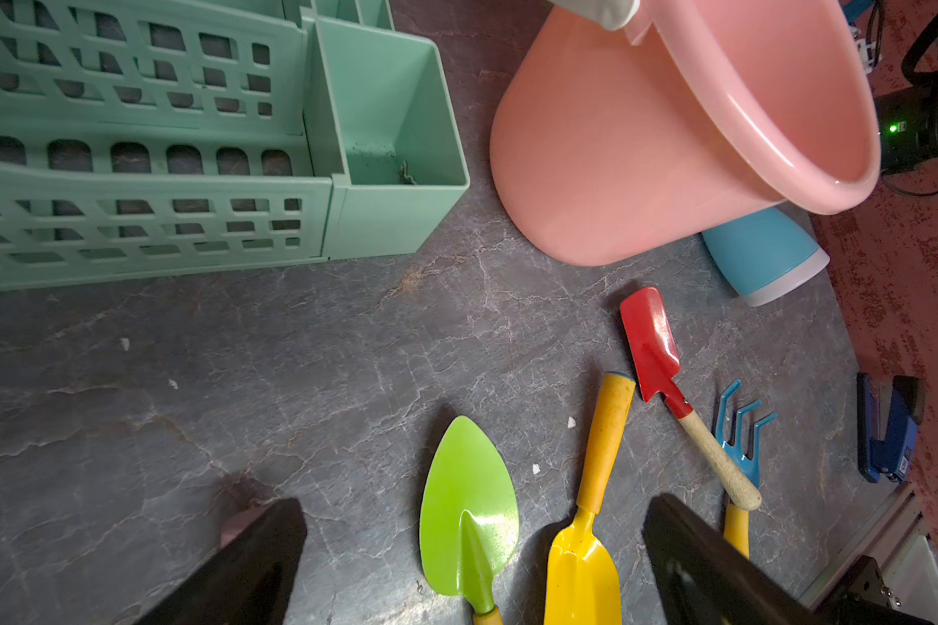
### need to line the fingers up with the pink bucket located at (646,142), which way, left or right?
right

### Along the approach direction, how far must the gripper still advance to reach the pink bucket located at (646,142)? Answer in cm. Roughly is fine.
14cm

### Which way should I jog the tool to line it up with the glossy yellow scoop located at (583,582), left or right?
right

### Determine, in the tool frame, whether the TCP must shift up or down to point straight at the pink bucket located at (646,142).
up

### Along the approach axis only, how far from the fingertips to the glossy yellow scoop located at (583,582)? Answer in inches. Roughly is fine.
3in

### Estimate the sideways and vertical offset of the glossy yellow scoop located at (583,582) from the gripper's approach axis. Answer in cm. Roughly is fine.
8cm right and 20cm down

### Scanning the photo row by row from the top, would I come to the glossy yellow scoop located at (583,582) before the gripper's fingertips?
no

